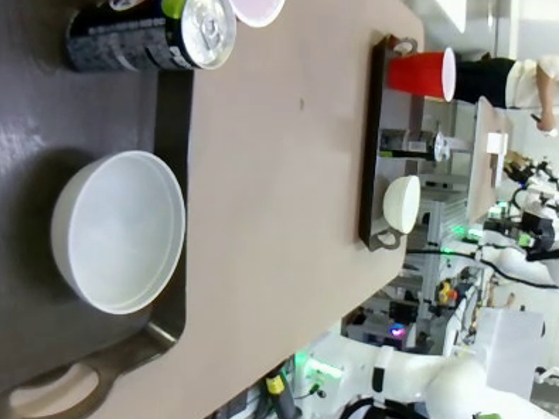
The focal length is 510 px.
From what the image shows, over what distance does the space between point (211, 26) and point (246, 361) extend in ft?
1.47

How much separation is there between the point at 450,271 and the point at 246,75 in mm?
2331

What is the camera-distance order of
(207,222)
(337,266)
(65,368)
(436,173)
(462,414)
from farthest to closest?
(436,173)
(462,414)
(337,266)
(207,222)
(65,368)

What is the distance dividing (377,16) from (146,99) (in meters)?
0.56

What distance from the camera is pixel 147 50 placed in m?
0.29

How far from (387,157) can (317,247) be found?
318 mm

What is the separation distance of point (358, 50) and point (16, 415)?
69.7 cm

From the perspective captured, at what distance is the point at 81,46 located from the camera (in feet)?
1.03

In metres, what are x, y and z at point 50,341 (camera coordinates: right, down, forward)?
(-0.175, 0.096, 0.352)

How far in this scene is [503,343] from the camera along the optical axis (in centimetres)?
236.7

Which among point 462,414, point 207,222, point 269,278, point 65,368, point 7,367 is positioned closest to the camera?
point 7,367

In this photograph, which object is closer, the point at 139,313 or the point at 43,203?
the point at 43,203

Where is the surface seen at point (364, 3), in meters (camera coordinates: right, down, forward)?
(0.130, -0.335, 0.779)

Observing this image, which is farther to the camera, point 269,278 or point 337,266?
point 337,266

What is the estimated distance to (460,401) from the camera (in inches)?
37.50

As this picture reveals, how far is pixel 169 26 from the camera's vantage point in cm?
27.0

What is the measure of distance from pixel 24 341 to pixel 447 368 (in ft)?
2.97

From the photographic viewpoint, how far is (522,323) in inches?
92.89

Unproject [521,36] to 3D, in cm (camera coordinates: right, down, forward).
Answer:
(198.1, -149.6, 380.6)

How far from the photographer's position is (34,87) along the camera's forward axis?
313 millimetres

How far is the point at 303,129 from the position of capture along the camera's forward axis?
2.205 feet

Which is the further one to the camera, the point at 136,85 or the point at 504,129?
the point at 504,129

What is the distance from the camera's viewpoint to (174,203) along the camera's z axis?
1.287 feet
